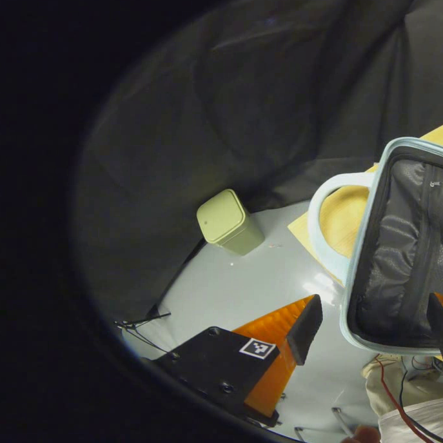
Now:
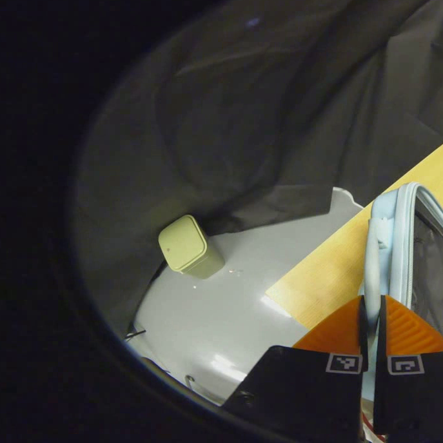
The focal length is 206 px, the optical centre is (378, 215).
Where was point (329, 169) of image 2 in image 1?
[369, 141]
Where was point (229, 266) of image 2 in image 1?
[268, 241]
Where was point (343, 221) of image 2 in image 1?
hidden
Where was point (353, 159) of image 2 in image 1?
[392, 132]
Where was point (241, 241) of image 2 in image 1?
[282, 216]
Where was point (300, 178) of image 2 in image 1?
[341, 152]
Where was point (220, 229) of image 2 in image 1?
[262, 205]
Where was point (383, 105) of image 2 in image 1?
[415, 75]
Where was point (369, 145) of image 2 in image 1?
[407, 116]
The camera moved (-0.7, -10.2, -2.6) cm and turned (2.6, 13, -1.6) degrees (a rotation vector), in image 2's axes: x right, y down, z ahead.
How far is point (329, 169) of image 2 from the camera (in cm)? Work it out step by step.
Same point in image 1: (369, 141)
Lens distortion: too large to triangulate
Depth by eye ~ 90.4 cm
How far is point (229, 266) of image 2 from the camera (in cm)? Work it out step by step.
Same point in image 1: (268, 241)
Lens distortion: too large to triangulate
Depth by eye ~ 72.9 cm
